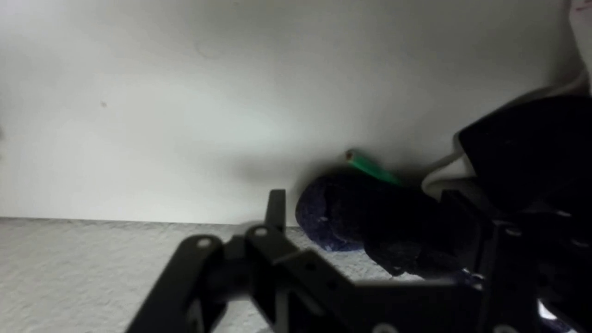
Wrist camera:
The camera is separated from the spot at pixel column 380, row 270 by 264 mm.
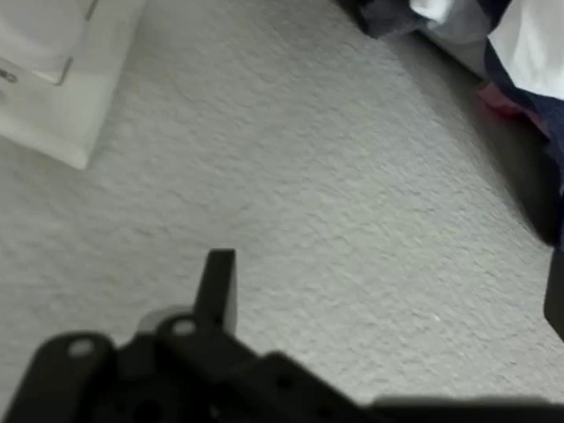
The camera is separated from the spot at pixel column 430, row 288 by 291 mm.
